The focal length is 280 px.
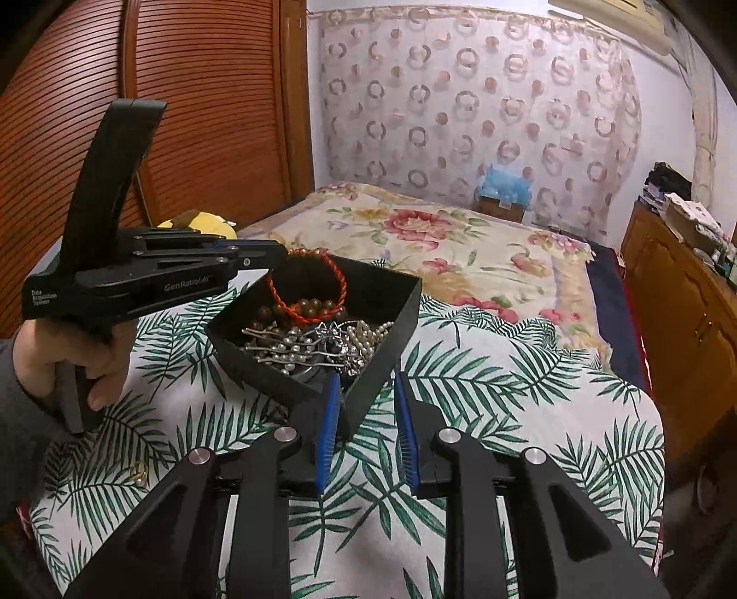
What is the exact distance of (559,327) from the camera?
2.077 feet

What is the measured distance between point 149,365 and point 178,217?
0.548m

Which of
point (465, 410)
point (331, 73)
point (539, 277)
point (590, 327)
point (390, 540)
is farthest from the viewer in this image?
point (331, 73)

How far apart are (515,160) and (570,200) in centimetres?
45.9

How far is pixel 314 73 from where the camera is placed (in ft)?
5.197

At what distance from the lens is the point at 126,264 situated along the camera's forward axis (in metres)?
0.095

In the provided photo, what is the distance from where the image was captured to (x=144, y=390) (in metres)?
0.208

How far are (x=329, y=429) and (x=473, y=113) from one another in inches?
79.51

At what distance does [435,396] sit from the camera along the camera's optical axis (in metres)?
0.208

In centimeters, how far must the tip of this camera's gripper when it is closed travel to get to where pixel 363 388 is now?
4.3

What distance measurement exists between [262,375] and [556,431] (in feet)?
0.737

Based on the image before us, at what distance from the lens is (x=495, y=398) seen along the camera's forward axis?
0.201m

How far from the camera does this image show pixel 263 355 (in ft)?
0.736

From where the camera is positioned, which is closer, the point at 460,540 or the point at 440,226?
the point at 460,540

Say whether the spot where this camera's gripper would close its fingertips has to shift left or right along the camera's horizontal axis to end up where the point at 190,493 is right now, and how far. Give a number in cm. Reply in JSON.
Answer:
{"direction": "left", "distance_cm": 4.6}

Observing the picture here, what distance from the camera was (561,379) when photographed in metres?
0.202

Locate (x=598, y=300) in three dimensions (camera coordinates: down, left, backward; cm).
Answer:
(-3.6, -78.1, -72.2)

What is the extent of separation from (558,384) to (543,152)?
1.877 meters

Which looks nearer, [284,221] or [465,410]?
[465,410]

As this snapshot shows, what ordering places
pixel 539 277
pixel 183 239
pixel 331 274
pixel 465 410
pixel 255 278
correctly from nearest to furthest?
pixel 183 239, pixel 465 410, pixel 331 274, pixel 255 278, pixel 539 277

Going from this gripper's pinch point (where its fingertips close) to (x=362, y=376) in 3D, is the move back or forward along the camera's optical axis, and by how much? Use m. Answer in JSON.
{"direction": "forward", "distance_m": 0.032}

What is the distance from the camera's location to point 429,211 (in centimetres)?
119.5

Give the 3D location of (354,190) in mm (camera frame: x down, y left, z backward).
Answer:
(-591, 60, -1312)

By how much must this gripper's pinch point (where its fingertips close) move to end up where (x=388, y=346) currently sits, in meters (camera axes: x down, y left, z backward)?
(-0.013, -0.013, -0.060)

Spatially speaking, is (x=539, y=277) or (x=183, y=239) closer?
(x=183, y=239)

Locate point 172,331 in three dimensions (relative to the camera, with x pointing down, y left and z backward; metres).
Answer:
(0.023, 0.223, -0.270)

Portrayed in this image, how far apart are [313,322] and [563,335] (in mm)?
668
